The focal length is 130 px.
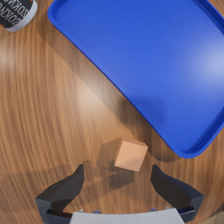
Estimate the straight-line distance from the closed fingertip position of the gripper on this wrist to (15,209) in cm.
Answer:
24.8

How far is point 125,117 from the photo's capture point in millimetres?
154

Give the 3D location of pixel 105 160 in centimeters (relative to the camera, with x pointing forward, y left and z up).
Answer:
(15.8, 0.7, -6.1)

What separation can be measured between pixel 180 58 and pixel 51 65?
6.56 inches

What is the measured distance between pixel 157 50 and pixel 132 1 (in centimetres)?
8.5

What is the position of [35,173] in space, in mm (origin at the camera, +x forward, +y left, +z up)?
(162, 114, -92)

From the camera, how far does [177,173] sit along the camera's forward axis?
158mm

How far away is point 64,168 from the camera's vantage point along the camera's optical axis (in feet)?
0.525

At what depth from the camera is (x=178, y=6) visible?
0.456 ft

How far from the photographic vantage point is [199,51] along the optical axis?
0.144m

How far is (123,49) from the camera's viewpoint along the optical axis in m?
0.146

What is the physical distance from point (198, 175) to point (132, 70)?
0.182m

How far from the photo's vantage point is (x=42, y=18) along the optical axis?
0.481ft

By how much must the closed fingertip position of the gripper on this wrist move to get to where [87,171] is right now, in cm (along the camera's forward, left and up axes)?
(1.9, 3.9, -0.8)

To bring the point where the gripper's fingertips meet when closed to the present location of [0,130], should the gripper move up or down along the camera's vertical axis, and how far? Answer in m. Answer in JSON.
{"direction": "up", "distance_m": 0.041}

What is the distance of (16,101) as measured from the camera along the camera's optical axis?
0.155 m

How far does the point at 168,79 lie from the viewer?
14.7 centimetres

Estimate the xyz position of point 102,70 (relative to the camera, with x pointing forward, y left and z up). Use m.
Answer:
(0.134, 0.009, 0.044)

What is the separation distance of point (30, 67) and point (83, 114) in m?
0.102

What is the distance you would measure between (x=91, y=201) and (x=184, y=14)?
310mm

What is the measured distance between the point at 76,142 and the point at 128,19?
171mm
